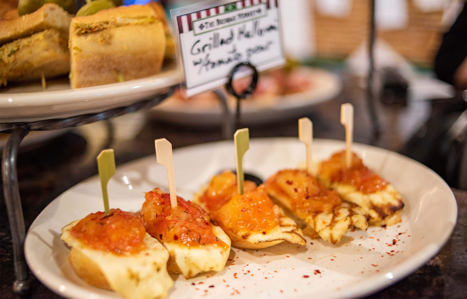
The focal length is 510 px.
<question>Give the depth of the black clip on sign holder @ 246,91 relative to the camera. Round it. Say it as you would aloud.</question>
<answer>forty centimetres</answer>
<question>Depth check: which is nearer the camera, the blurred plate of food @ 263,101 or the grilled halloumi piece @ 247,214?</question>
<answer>the grilled halloumi piece</answer>
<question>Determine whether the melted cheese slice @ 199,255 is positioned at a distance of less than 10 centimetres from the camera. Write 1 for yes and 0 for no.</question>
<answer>0</answer>
